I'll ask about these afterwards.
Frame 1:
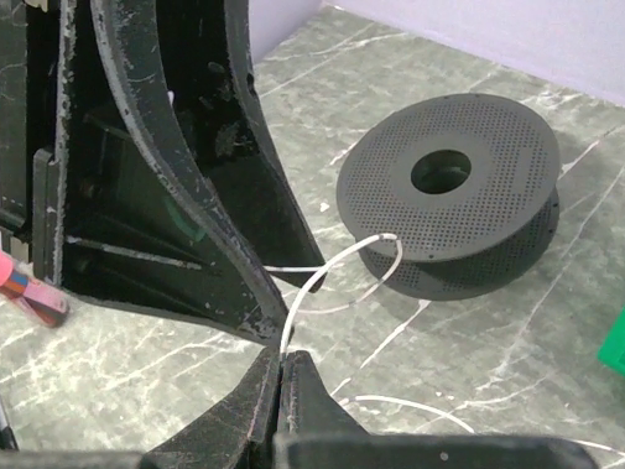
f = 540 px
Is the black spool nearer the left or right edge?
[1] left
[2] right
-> [2]
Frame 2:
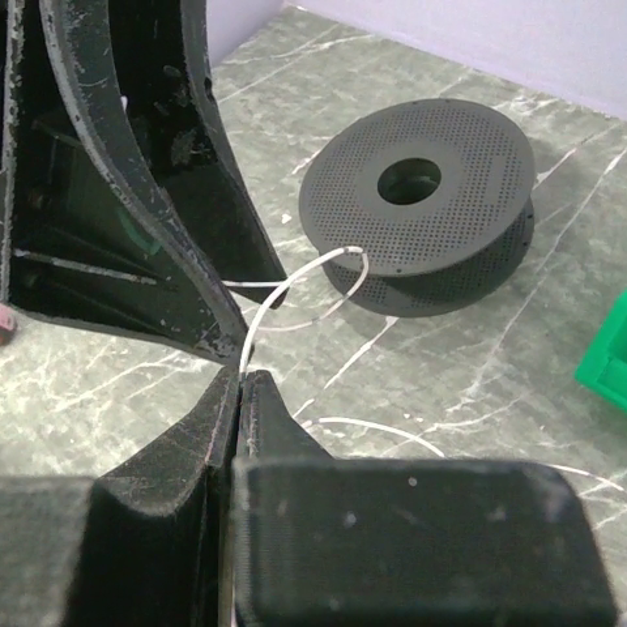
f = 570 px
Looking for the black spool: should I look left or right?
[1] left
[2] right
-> [2]
